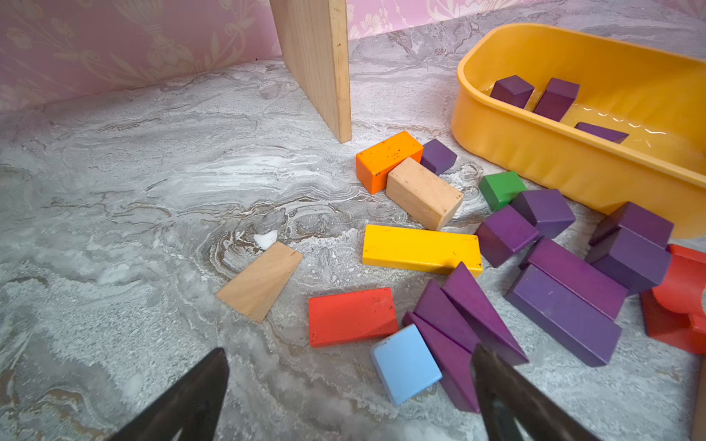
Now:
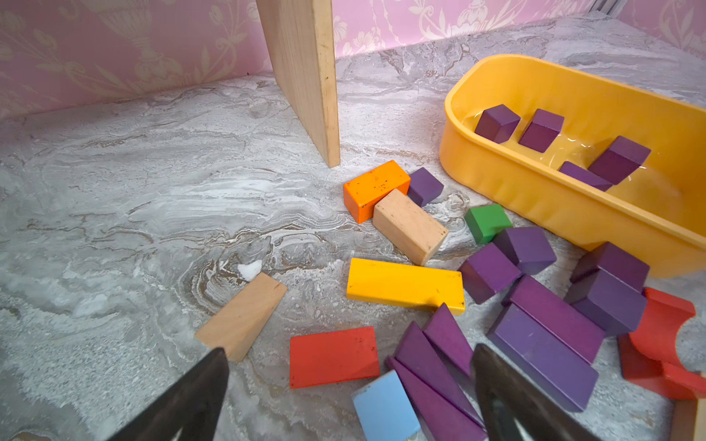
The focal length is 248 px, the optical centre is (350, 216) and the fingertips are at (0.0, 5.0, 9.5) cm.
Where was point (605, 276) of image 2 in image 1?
[627, 233]
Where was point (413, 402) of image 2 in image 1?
[433, 352]
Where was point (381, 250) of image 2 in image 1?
[395, 218]
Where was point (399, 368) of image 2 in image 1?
[418, 322]
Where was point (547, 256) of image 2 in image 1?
[566, 216]
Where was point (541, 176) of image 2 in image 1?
[558, 136]
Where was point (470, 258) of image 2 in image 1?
[487, 220]
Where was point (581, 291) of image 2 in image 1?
[601, 250]
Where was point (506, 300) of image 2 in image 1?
[524, 262]
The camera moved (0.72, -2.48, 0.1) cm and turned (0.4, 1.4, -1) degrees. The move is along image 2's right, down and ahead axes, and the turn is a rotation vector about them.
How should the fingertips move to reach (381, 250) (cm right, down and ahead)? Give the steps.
Match in image 1: (395, 218)
Lens distortion: small, but non-square pixels can throw off triangulation
Depth ≈ 22.8 cm
Right of the camera ≈ 2.8 cm
Down from the camera ≈ 2.9 cm
From the fingertips = (right, down, depth) - fingertips = (2.8, 2.9, 22.8) - (0.0, 5.0, 9.5) = (2.8, -2.1, 13.3) cm
Between the fingers? no
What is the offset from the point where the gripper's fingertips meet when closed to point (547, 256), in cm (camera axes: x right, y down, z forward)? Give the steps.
Match in image 1: (566, 216)
Lens distortion: small, but non-square pixels can throw off triangulation
Depth ≈ 19.1 cm
Right of the camera ≈ 15.2 cm
Down from the camera ≈ 2.9 cm
From the fingertips = (right, down, depth) - fingertips = (15.2, 2.9, 19.1) - (0.0, 5.0, 9.5) = (15.2, -2.1, 9.6) cm
Between the fingers? no
